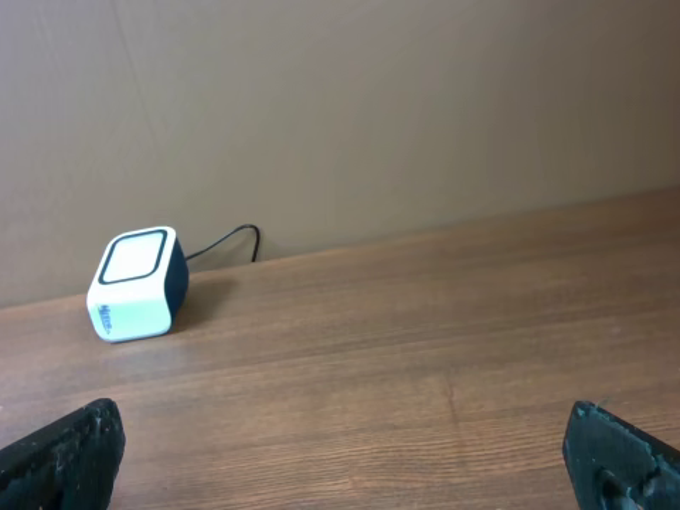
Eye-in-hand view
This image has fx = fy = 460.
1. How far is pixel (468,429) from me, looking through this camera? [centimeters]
Depth: 31.7cm.
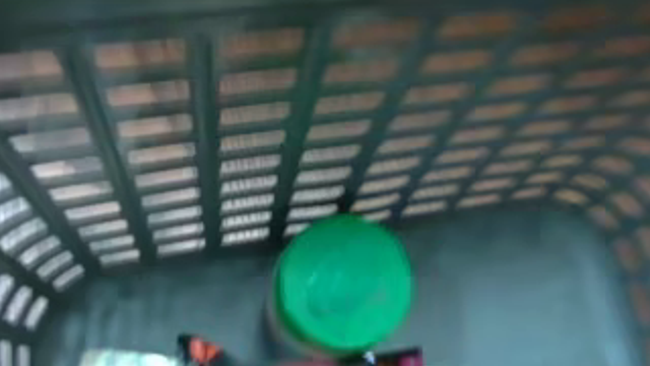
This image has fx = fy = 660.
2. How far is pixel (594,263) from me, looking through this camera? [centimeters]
Depth: 41.9cm.
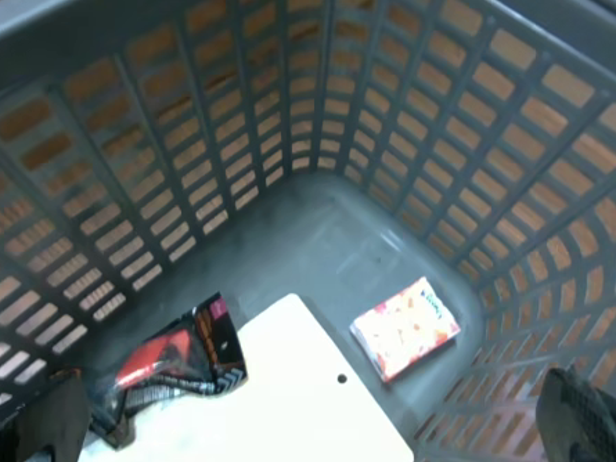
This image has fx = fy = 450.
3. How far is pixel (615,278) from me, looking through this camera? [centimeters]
Depth: 24.1cm.
